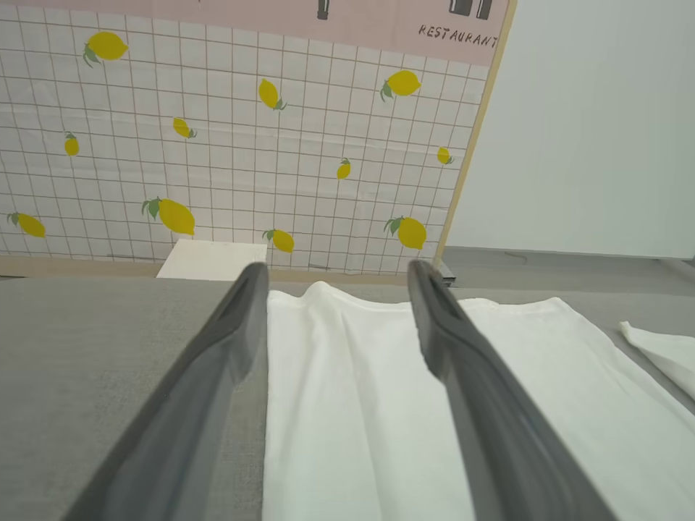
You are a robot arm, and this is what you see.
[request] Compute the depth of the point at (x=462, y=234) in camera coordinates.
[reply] The distance between the lens and the point at (x=462, y=234) is 118.0 centimeters.
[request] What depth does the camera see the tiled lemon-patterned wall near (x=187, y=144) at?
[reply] Seen from the camera, the tiled lemon-patterned wall near (x=187, y=144) lies at a depth of 74.6 centimeters.
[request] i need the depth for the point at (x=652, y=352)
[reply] In this image, the depth of the point at (x=652, y=352) is roughly 37.2 centimeters.
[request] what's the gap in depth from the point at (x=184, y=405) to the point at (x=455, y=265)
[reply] With the point at (x=184, y=405) set to zero depth, the point at (x=455, y=265) sits at 118.7 centimeters.
